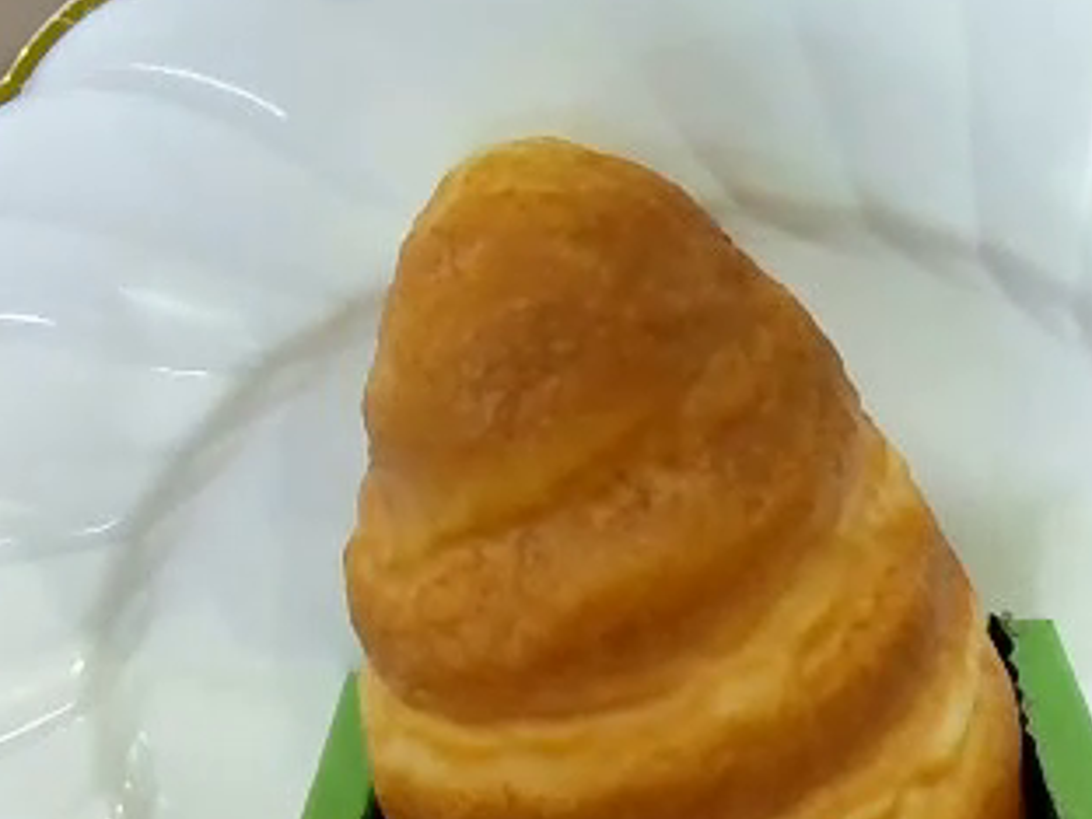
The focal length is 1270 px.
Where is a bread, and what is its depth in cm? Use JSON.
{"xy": [687, 691], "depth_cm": 10.0}
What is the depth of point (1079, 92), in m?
0.11
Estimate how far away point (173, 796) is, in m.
0.15
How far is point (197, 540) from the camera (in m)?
0.13
